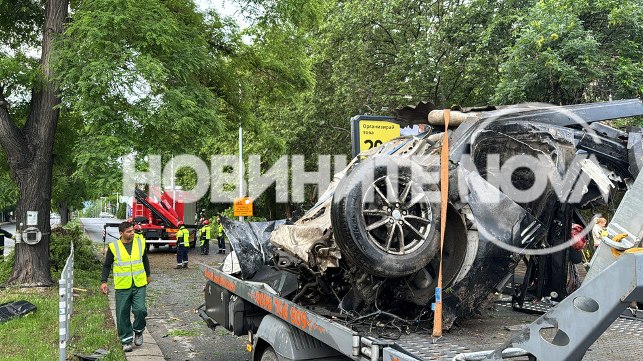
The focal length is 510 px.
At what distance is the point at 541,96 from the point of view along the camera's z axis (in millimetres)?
12195

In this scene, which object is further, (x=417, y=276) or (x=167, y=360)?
(x=167, y=360)

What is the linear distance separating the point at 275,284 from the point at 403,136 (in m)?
1.94

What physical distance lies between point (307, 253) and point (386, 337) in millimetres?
953

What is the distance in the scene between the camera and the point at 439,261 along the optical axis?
362cm

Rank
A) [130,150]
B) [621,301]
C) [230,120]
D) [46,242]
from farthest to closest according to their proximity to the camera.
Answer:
[230,120]
[46,242]
[130,150]
[621,301]

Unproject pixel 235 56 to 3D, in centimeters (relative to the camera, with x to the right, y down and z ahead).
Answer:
(-228, -329, 1347)

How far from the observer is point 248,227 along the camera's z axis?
6.12 m

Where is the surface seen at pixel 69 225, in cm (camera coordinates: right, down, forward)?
(-775, 137, 1569)

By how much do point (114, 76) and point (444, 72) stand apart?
10885 mm

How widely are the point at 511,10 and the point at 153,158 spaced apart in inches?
434

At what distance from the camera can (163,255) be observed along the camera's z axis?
786 inches

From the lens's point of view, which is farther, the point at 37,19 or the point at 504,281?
the point at 37,19

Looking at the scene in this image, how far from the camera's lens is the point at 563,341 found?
2037mm

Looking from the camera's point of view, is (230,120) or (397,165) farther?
(230,120)

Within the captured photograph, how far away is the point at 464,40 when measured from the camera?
53.5 feet

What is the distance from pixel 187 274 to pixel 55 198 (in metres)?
3.99

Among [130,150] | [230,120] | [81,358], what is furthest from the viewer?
[230,120]

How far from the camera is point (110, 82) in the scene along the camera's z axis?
8711mm

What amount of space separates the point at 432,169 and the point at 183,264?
13564 mm

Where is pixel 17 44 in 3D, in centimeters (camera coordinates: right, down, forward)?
(-722, -324, 1212)

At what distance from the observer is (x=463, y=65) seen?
1623cm

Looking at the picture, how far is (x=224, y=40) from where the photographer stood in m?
13.2
